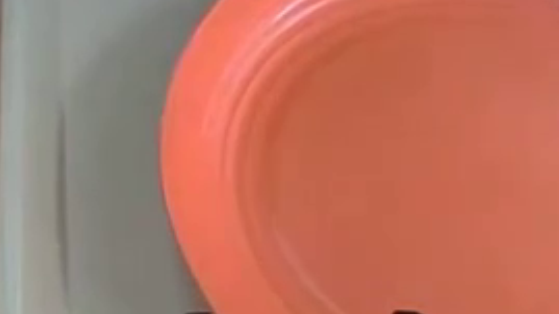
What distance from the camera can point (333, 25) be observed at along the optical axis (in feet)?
0.970

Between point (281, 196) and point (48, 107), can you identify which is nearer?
point (281, 196)

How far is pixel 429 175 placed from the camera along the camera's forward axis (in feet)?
0.868

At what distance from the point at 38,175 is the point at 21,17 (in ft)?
0.275

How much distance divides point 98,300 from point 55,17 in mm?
145

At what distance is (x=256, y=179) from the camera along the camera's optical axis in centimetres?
25.5

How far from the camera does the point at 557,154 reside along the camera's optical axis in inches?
10.72

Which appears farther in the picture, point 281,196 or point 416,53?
point 416,53

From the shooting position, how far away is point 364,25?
30.0cm

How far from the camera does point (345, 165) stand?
0.867 ft

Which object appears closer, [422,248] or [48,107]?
[422,248]

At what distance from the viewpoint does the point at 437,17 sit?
1.006 feet

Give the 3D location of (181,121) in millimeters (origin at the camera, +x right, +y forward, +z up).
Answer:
(-36, 246, 12)

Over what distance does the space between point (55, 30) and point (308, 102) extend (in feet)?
0.410

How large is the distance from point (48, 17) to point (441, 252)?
20.5 cm

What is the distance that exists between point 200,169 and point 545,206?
0.131 metres

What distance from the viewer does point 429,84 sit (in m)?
0.289

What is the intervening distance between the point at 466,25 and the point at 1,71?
204 millimetres

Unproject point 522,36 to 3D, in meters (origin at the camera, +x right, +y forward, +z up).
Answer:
(0.105, 0.304, 0.052)

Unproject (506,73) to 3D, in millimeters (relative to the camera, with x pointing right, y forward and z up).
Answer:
(95, 294, 34)

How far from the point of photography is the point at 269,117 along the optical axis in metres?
0.270
